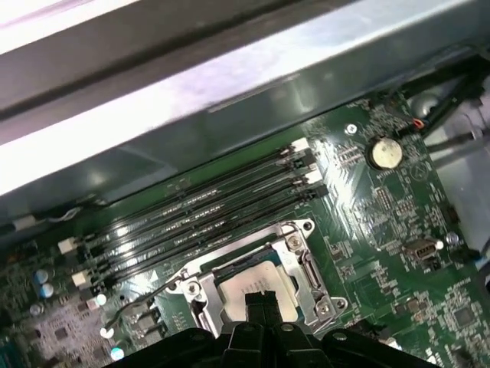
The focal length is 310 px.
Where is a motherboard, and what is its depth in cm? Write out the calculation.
Position in the image: (331, 215)
Edge pixels: (45, 233), (461, 233)
Apparent span = 461 − 45 = 416 px
True span ≈ 27.2 cm
Depth = focal length × true span / apparent span = 310 × 27.2 / 416 = 20.3 cm
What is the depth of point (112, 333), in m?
0.18
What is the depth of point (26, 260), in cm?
18.7
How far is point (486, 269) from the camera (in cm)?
18.1
